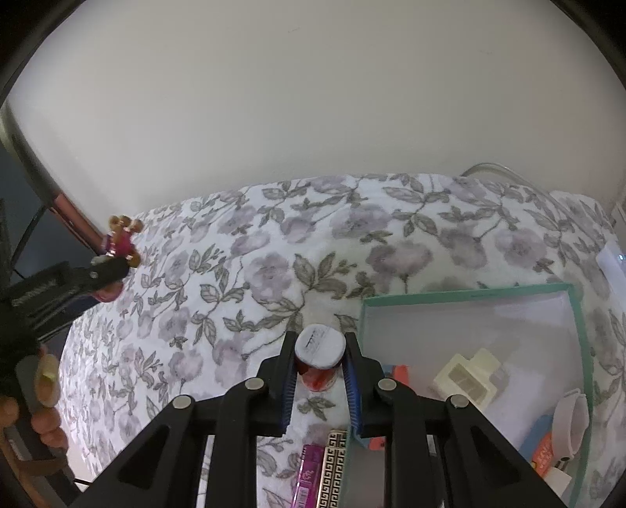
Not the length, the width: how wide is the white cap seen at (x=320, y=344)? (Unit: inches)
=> 0.8
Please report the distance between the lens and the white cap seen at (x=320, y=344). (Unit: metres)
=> 0.099
